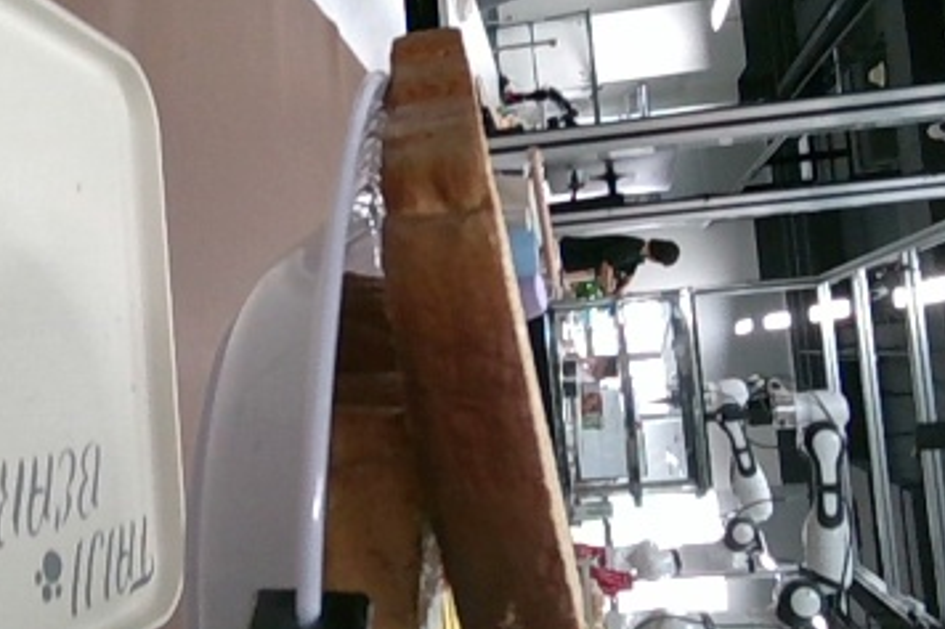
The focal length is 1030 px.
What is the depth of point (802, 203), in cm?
182.7
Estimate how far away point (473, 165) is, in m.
0.169
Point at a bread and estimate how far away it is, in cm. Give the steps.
Location: (479, 425)
Edges: (408, 397), (532, 369)
Size in the image = √((532 - 408)² + (397 - 369)²) = 127 px
Actual size ≈ 2.0 cm
Depth = focal length · actual size / size in the image = 1030 · 2.0 / 127 = 16.2 cm
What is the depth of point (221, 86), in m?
0.653
